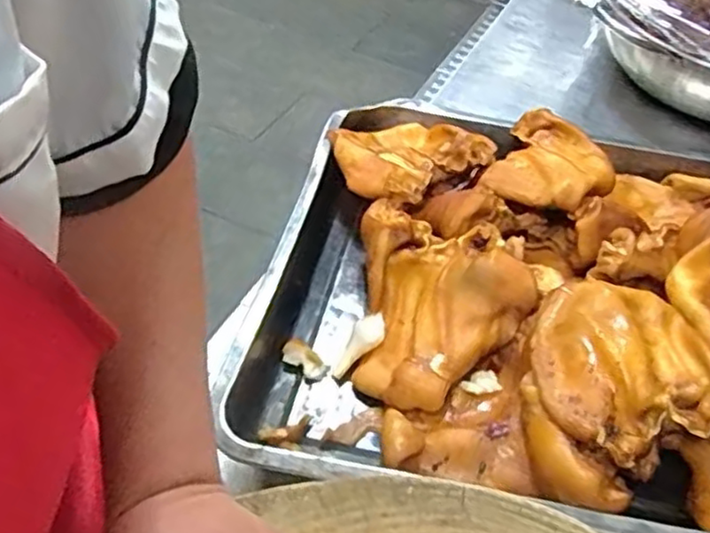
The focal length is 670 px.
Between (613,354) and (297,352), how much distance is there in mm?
231

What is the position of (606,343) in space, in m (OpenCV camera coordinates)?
(0.164, 0.050, 0.421)

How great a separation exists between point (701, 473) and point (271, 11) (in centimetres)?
267.8

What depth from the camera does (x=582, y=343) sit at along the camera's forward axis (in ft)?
1.40

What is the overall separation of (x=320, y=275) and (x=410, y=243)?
0.308 feet

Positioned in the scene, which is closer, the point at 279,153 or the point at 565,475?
the point at 565,475

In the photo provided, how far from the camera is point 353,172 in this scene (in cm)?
60.6

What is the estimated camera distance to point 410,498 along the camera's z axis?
14.49 inches

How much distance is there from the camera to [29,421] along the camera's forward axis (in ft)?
0.63

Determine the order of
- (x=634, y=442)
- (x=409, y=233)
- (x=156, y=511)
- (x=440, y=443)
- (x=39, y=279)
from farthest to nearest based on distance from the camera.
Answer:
(x=409, y=233), (x=440, y=443), (x=634, y=442), (x=156, y=511), (x=39, y=279)

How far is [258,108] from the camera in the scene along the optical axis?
2255 mm

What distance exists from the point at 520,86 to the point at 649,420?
1.678ft

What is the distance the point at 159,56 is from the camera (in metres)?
0.32

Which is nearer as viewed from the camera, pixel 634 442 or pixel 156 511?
pixel 156 511

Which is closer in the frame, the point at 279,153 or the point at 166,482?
the point at 166,482

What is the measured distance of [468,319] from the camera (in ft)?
1.62

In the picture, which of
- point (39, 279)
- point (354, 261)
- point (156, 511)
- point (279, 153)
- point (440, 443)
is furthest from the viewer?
point (279, 153)

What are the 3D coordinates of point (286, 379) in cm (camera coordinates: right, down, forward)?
(-5.0, 8.5, 51.5)

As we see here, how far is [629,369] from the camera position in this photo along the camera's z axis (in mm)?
414

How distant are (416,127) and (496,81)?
205 millimetres

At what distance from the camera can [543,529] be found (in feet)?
1.16

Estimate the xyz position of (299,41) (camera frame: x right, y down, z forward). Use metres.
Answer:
(-0.202, -0.864, 2.607)
